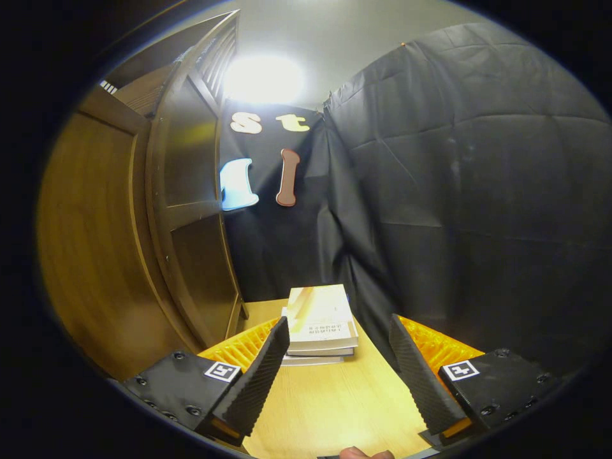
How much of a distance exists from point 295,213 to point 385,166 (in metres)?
0.499

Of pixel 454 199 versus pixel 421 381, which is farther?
pixel 454 199

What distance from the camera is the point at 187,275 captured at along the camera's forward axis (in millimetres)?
291

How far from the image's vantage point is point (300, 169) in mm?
1141

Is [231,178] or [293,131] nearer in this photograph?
[231,178]

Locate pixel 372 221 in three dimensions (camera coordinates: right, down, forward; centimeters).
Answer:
(30.8, -4.3, 91.1)

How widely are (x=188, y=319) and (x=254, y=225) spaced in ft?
1.743

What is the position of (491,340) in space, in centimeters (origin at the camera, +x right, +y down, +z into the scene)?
(53.9, 38.5, 32.9)

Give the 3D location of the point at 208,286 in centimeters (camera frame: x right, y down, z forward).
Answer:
(-20.7, 13.0, 37.8)

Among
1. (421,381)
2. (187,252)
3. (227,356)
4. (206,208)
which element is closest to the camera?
(421,381)

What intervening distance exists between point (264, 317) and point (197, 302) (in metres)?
0.384

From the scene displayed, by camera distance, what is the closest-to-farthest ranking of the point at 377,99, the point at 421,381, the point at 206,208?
the point at 421,381 < the point at 206,208 < the point at 377,99

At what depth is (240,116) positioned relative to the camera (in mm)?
1037

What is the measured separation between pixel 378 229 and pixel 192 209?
0.748 meters

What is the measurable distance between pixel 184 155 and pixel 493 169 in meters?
0.706

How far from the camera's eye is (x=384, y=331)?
2.791 ft

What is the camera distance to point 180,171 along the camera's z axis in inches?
11.65

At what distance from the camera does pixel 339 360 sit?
0.393 meters

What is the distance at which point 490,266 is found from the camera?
1.233ft

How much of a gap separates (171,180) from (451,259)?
730 mm

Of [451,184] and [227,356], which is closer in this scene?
[227,356]

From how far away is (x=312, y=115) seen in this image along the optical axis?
1.388m

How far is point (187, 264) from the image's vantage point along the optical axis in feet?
0.977
